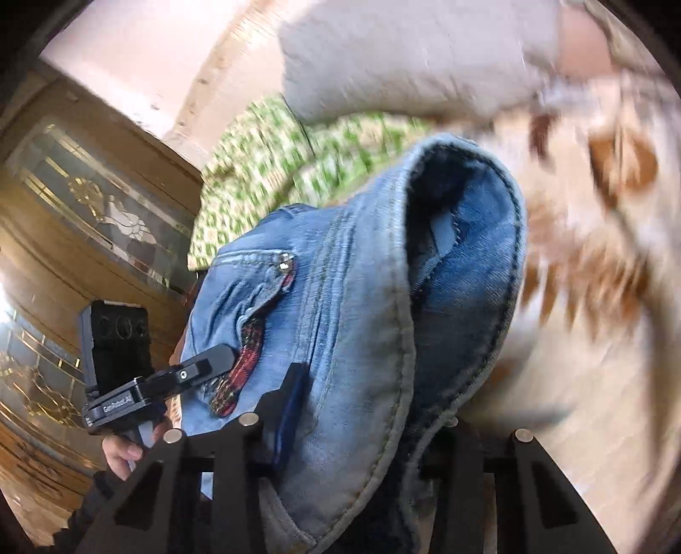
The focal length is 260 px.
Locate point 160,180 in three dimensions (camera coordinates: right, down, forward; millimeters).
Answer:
(-840, -550, 885)

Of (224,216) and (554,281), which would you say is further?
(224,216)

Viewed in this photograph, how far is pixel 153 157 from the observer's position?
0.841 m

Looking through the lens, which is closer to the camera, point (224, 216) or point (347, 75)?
point (347, 75)

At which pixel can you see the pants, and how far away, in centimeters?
(361, 277), 8.5 centimeters

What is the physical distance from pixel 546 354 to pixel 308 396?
0.462 feet

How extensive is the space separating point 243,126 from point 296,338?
27.51 inches

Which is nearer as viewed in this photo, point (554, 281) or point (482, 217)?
point (482, 217)

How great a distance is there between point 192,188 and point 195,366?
1218 millimetres

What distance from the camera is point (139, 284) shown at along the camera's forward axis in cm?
83.3

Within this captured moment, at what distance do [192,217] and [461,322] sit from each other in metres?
1.254

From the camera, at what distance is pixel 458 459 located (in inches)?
2.34

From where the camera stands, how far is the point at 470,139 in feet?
0.899

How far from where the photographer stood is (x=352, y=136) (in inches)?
15.93

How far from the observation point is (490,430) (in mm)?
126

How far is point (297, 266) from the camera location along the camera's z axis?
12.7cm

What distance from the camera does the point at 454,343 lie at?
0.083 meters

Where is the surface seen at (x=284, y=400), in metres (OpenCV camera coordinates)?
(-0.022, 0.037, 0.089)
